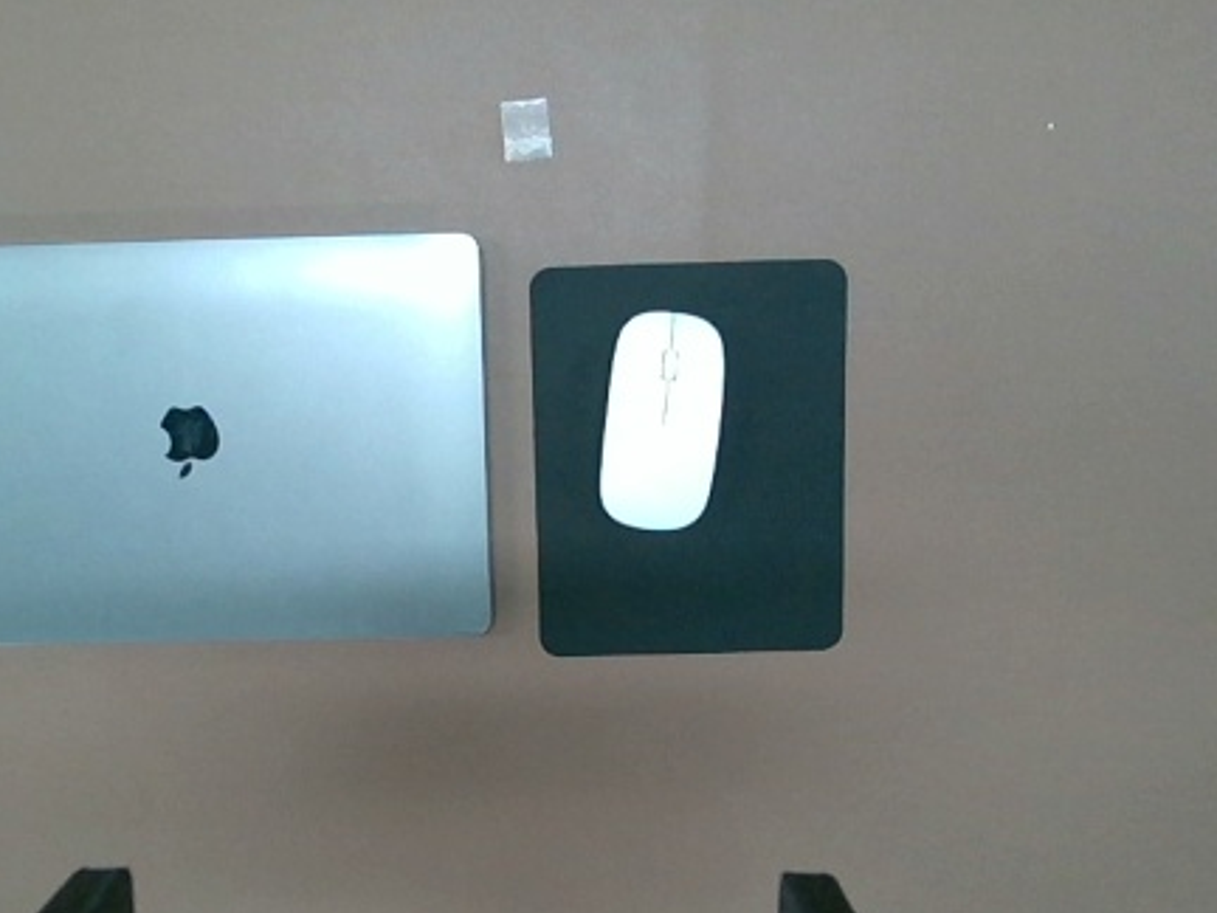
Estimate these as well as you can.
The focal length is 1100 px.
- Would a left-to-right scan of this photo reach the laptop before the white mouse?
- Yes
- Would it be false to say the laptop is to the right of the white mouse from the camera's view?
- Yes
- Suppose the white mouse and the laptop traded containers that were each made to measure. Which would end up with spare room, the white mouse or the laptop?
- The white mouse
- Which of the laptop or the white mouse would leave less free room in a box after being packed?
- The laptop
